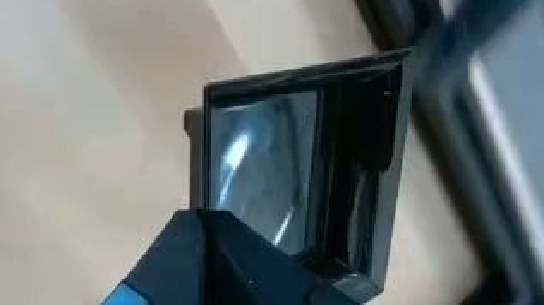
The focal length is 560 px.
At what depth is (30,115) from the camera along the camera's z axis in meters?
0.167

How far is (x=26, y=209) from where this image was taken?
0.172m

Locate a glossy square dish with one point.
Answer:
[304,175]

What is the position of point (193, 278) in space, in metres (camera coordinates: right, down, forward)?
(-0.011, 0.017, 0.075)

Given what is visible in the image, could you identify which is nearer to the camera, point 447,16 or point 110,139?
point 110,139

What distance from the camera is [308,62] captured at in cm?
21.9

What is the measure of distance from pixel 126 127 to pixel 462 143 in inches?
5.56

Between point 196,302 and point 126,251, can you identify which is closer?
point 196,302

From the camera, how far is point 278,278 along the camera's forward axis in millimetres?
77

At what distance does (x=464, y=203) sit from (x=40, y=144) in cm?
19.8

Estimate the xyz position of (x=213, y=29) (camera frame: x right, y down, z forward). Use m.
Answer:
(-0.021, -0.043, 0.196)

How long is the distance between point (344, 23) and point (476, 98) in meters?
0.062

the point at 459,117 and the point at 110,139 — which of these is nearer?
the point at 110,139

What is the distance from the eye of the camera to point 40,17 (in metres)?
0.163

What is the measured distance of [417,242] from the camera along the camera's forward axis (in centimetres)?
27.1

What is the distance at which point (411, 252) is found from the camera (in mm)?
271

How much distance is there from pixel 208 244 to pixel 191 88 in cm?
11.2

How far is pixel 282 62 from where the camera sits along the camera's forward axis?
0.213 meters
